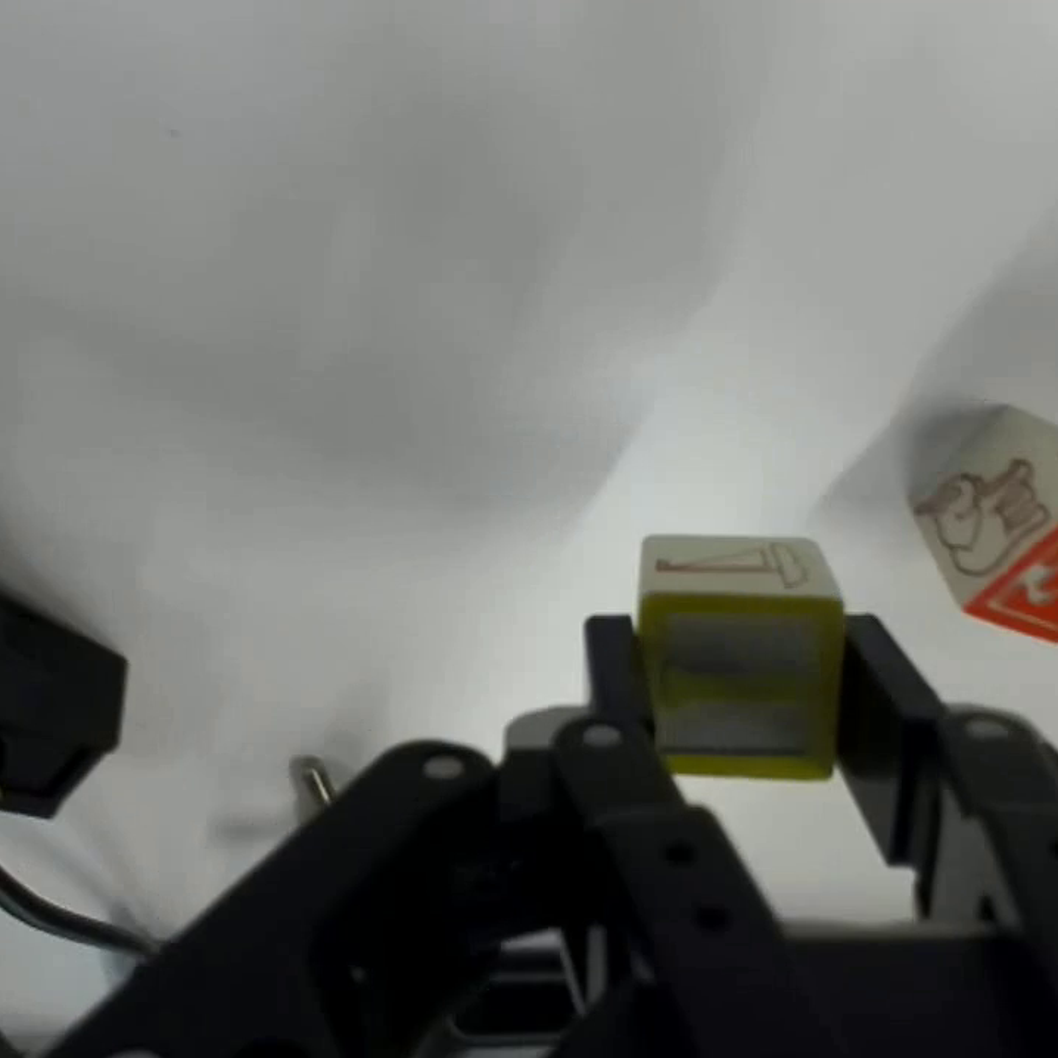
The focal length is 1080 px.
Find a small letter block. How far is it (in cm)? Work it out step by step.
Position in the image: (738, 671)
Opposite edges: (642, 654), (840, 660)
Apparent span = sqrt((840 - 642)^2 + (660 - 654)^2) = 198 px
Actual span ≈ 2.9 cm
Distance from the camera = focal length * actual span / apparent span = 1080 * 2.9 / 198 = 15.8 cm
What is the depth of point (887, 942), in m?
0.095
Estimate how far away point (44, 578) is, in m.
0.217
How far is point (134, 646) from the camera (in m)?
0.236
